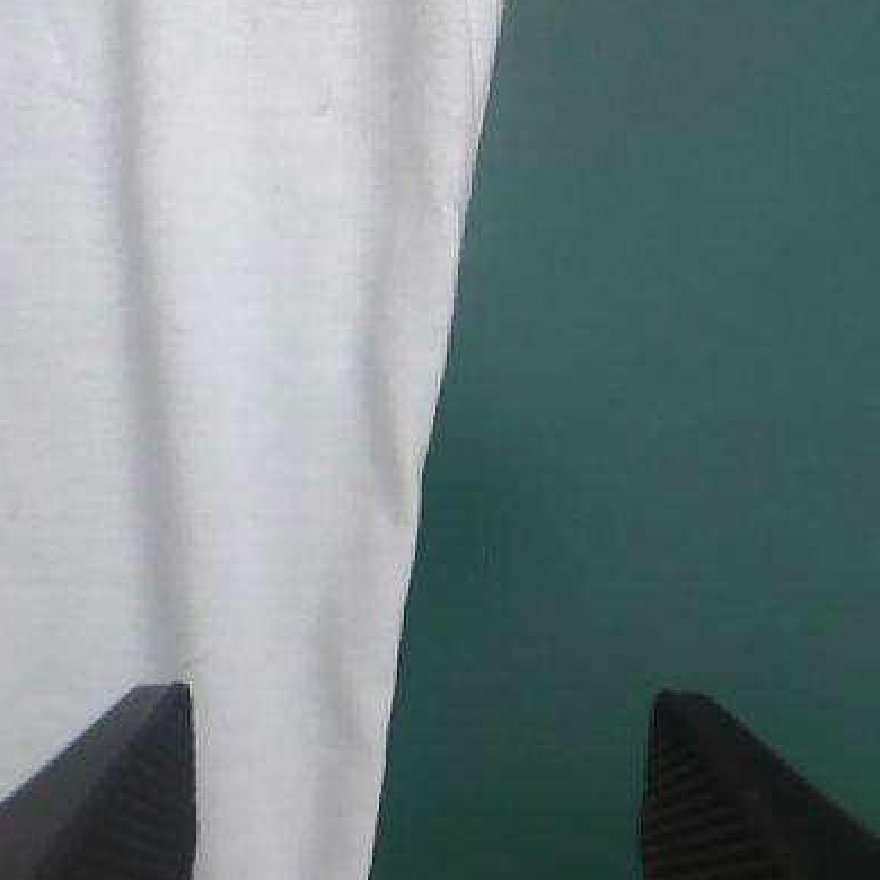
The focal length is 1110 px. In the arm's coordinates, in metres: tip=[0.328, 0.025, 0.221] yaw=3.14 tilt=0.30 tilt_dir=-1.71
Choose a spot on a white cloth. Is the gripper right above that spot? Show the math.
White cloth: pixel (73, 274)
Going straight down, the gripper lands at: (386, 571)
Offset right in the picture ≈ -0.072 m
Offset up in the picture ≈ 0.068 m
Picture right, in the arm's axes = (cos(yaw), sin(yaw)) = (cos(3.14), sin(3.14)) = (-1.000, 0.002)
Picture up, in the arm's axes = (-sin(yaw), cos(yaw)) = (-0.002, -1.000)
Move = offset right × picture right + offset up × picture up = -0.072 × (-1.000, 0.002) + 0.068 × (-0.002, -1.000) = (0.072, -0.068) m
New position = tip + move = (0.328, 0.025) + (0.072, -0.068) = (0.400, -0.043) m
Distance to move = √(0.072² + (-0.068)²) = 0.099 m
Lined up (within 0.02 m)? 0.099 ≥ 0.02, so no
